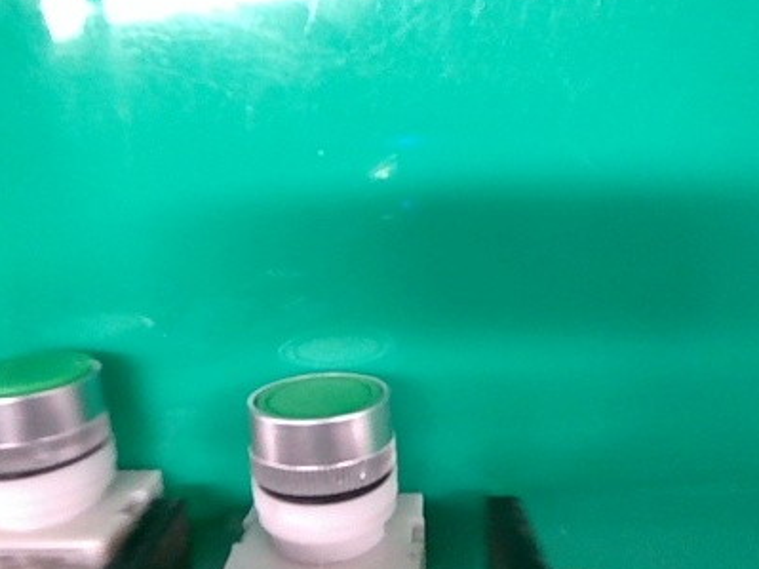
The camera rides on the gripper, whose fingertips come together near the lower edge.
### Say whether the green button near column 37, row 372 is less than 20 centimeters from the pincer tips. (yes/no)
yes

